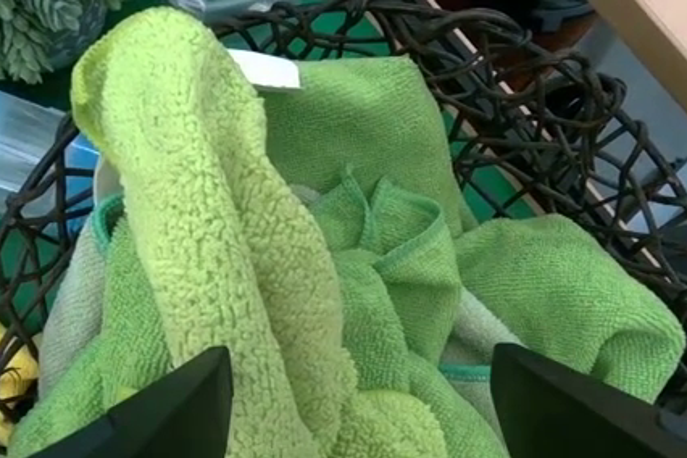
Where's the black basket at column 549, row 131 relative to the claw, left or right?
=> Right, I think.
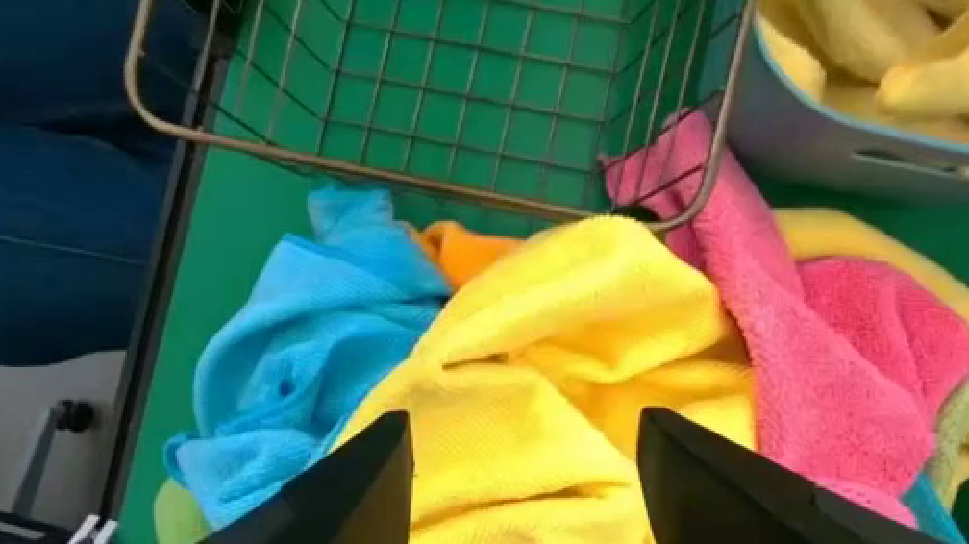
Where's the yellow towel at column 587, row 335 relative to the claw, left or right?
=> Right, I think.
